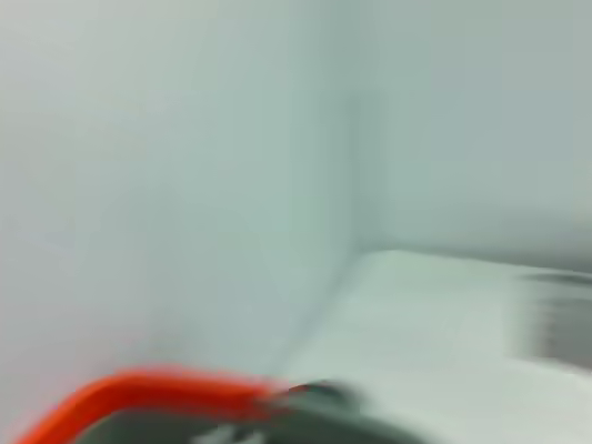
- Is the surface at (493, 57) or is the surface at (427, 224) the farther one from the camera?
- The surface at (427, 224)
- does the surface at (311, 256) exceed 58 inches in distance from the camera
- Nope
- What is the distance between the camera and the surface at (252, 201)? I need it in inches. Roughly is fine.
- 27 inches
